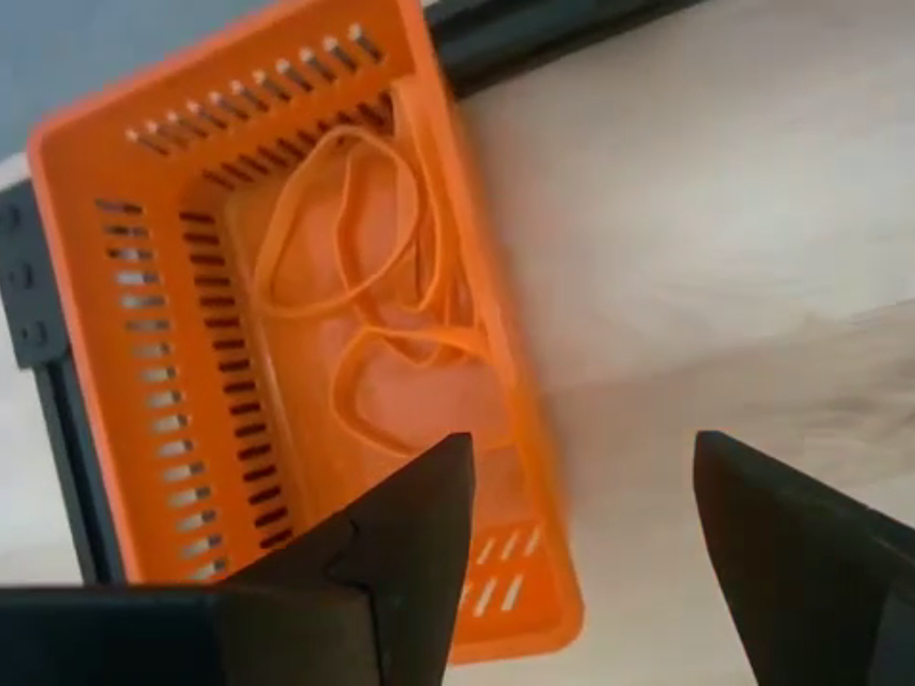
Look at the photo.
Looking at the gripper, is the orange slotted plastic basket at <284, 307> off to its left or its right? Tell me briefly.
Relative to the gripper, the orange slotted plastic basket at <284, 307> is on the left.
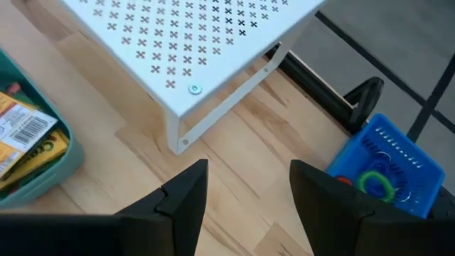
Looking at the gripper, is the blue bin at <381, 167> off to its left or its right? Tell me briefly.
Relative to the gripper, the blue bin at <381, 167> is on the right.
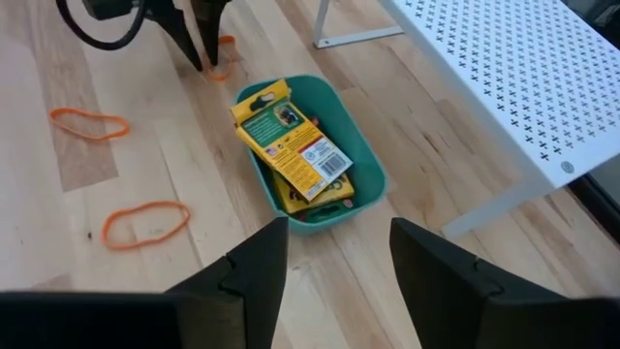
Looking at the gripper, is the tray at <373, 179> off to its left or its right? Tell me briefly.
Relative to the gripper, the tray at <373, 179> is on the right.
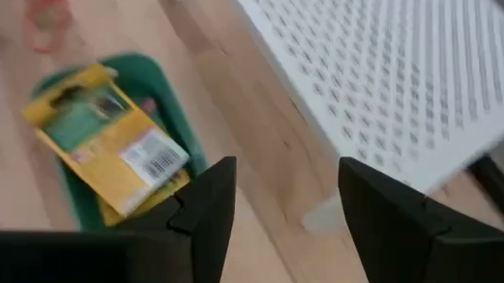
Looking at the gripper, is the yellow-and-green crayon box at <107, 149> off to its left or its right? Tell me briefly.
Relative to the gripper, the yellow-and-green crayon box at <107, 149> is on the left.
